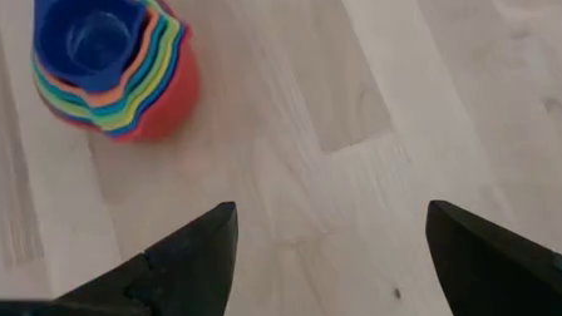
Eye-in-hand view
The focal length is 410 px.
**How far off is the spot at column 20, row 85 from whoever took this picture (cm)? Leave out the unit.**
28.5

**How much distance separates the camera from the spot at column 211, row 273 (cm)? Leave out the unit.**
8.3

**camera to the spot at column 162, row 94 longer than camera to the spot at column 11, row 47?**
no

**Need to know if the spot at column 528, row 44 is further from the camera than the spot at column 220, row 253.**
yes

